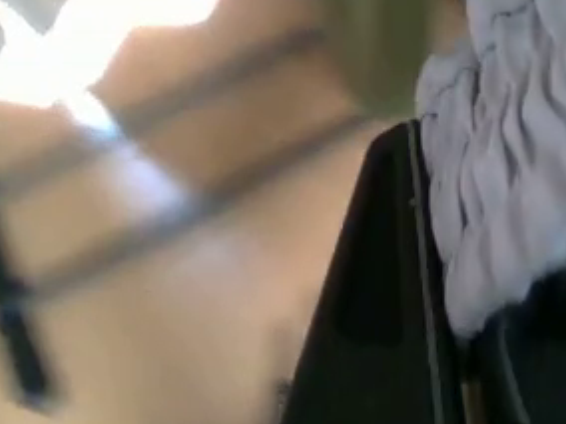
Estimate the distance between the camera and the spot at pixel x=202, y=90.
89.5 centimetres.
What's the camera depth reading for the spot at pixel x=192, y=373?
78.5 centimetres.
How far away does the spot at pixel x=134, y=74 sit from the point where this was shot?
91.6 centimetres.
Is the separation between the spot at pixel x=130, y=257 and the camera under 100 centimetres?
Yes.
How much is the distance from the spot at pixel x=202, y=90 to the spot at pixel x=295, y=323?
33.7 centimetres.
